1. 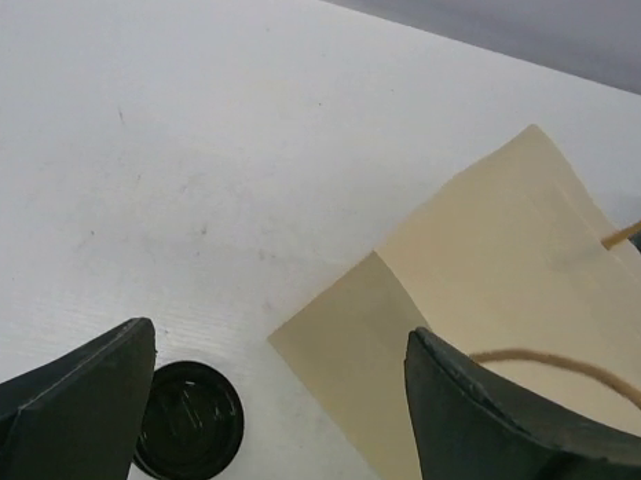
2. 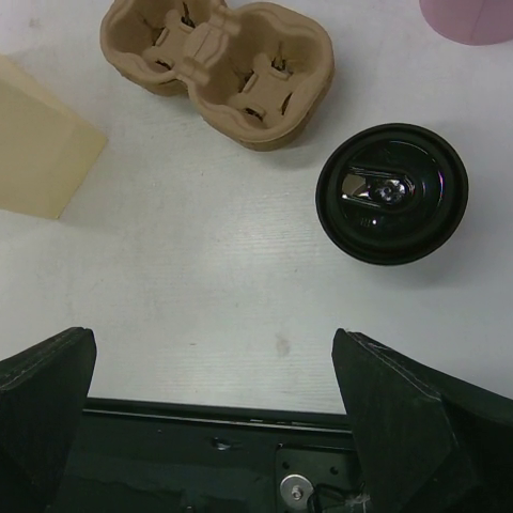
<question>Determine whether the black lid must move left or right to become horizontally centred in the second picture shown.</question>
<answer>Left</answer>
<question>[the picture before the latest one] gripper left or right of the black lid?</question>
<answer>Right</answer>
